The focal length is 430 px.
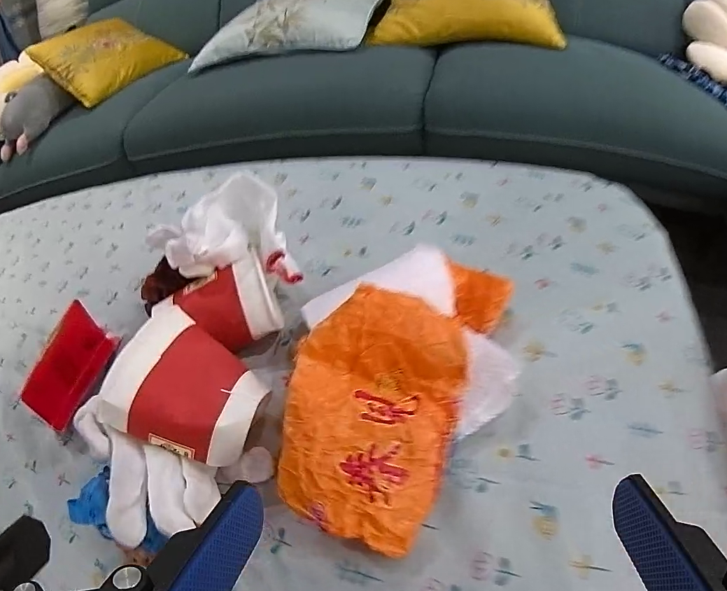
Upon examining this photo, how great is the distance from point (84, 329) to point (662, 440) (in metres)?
0.422

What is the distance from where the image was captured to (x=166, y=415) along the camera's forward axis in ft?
0.678

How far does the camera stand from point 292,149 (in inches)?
32.85

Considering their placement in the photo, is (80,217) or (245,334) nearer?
(245,334)

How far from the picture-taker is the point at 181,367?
0.745ft

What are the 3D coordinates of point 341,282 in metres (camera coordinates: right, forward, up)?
(-0.017, 0.325, 0.010)

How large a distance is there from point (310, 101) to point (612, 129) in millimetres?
563

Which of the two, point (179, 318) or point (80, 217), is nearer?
point (179, 318)

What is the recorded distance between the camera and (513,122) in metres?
0.710

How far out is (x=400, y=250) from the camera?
342 millimetres

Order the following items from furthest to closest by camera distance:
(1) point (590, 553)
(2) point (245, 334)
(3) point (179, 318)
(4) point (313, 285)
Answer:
(4) point (313, 285), (2) point (245, 334), (3) point (179, 318), (1) point (590, 553)

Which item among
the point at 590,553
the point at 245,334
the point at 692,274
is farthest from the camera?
the point at 692,274

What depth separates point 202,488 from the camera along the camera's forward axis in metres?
0.205

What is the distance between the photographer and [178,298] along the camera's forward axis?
0.941 ft

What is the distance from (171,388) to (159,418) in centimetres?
1.8

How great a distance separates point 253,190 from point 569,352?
0.242m

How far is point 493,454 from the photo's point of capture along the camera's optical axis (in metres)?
0.221

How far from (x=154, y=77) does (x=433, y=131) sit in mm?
869

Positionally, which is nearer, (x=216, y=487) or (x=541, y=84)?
(x=216, y=487)

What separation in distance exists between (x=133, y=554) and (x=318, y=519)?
4.87 inches

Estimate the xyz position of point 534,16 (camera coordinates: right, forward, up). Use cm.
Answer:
(33.4, 76.2, 63.5)

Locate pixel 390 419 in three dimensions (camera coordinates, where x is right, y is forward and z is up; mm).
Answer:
(13, 207, -61)

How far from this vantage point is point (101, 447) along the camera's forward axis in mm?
195
